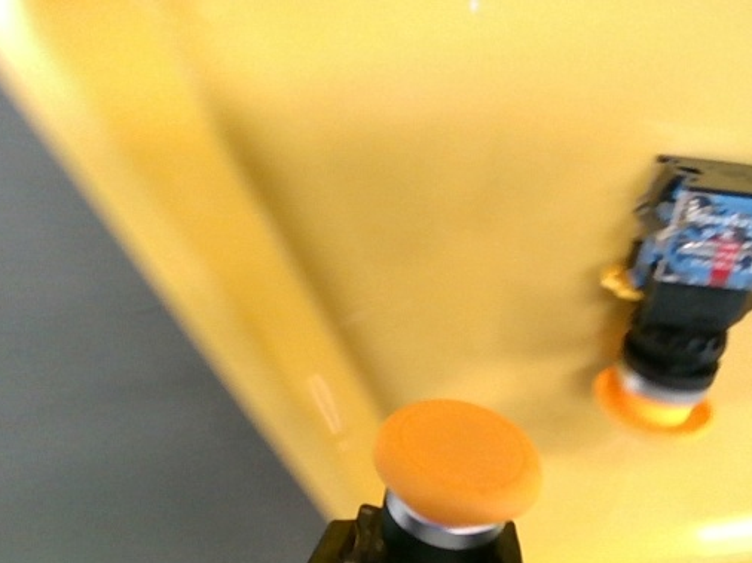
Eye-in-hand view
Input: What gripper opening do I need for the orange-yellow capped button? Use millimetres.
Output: 38 mm
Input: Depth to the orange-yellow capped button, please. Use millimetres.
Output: 128 mm
